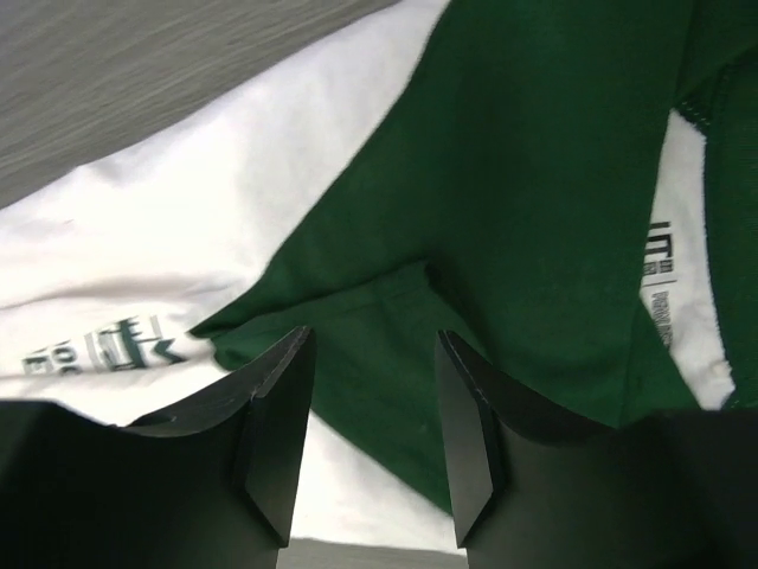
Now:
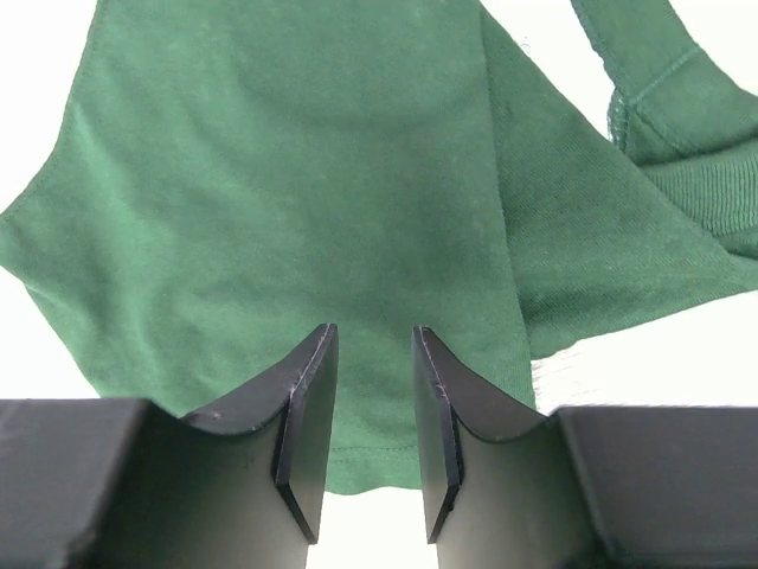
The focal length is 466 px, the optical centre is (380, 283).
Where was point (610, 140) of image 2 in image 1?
hidden
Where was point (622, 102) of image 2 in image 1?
[737, 403]
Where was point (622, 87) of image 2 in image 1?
[741, 392]
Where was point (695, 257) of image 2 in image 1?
out of view
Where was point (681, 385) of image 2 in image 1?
out of view
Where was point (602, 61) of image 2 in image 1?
[729, 368]
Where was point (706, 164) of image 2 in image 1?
out of view
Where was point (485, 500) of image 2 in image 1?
on the gripper
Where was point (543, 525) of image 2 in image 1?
on the gripper
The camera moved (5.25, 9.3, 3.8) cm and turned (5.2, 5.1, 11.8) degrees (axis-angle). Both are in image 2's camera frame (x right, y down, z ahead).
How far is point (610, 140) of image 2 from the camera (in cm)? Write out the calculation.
Same point in image 1: hidden, so can't triangulate
Estimated depth ≈ 15.1 cm
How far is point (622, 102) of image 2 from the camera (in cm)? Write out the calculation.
Same point in image 1: (737, 403)
Lens distortion: small
Without the rotation = (737, 403) rotated by (-5.2, -5.1, -11.8) degrees = (702, 371)
Disparity in y = 371 - 102 = 269 px
Pixels from centre = 371 - 283 = 88 px
Depth = (focal length · move down - pixels from centre · move ahead) / disparity = (466 · 9.3 - 88 · 3.8) / 269 = (4333.8 - 334.4) / 269 = 3999.4 / 269 = 14.9 cm
